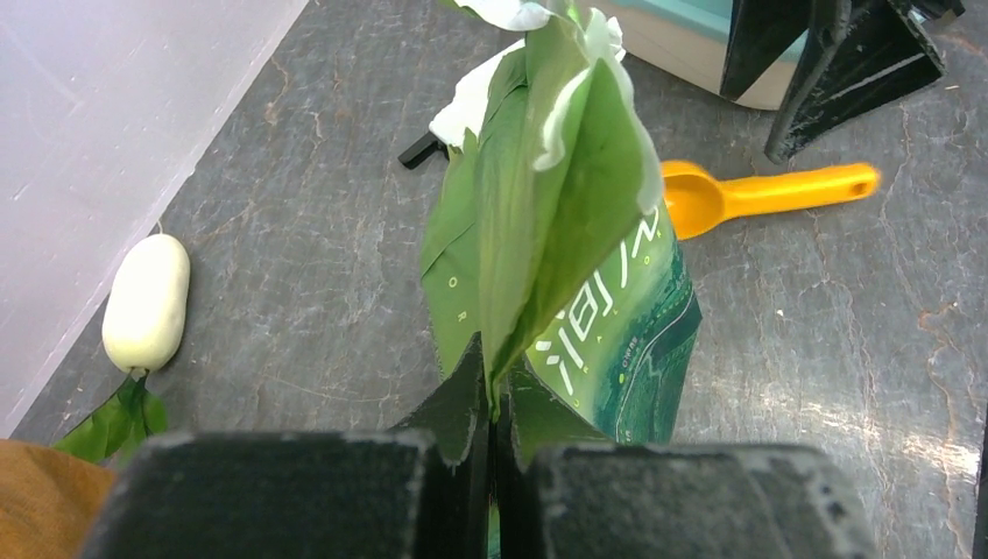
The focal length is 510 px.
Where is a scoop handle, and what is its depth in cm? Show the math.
Pixel: (794, 191)
Endpoints: (725, 200), (878, 179)
Span in pixels = sqrt((878 - 725)**2 + (200 - 179)**2) = 154 px
Real span ~ 11.0 cm
Depth = focal length * real span / span in pixels = 510 * 11.0 / 154 = 36.4 cm
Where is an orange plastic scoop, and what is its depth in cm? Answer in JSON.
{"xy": [705, 200], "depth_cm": 36.7}
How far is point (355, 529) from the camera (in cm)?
3.1
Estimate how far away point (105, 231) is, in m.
0.491
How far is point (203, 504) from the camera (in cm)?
3.1
